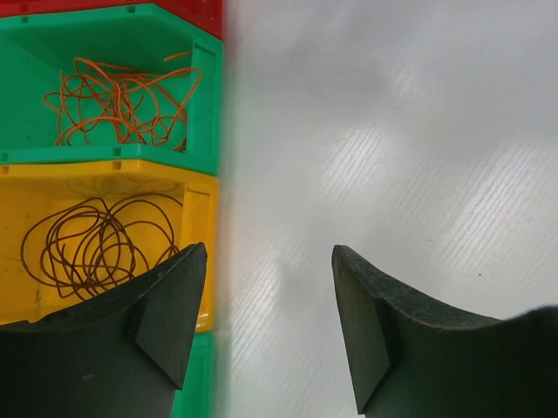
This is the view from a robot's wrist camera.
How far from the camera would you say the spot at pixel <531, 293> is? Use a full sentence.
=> Along the camera's viewing axis, the spot at pixel <531, 293> is 25.6 cm out.
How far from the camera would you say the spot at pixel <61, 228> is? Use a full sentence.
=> Along the camera's viewing axis, the spot at pixel <61, 228> is 30.4 cm out.
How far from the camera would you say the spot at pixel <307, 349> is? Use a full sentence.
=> Along the camera's viewing axis, the spot at pixel <307, 349> is 27.1 cm out.
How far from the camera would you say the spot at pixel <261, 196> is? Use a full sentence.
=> Along the camera's viewing axis, the spot at pixel <261, 196> is 29.6 cm out.
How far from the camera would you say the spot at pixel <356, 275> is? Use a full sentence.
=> Along the camera's viewing axis, the spot at pixel <356, 275> is 10.8 cm out.
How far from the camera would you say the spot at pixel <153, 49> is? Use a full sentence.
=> Along the camera's viewing axis, the spot at pixel <153, 49> is 28.4 cm out.
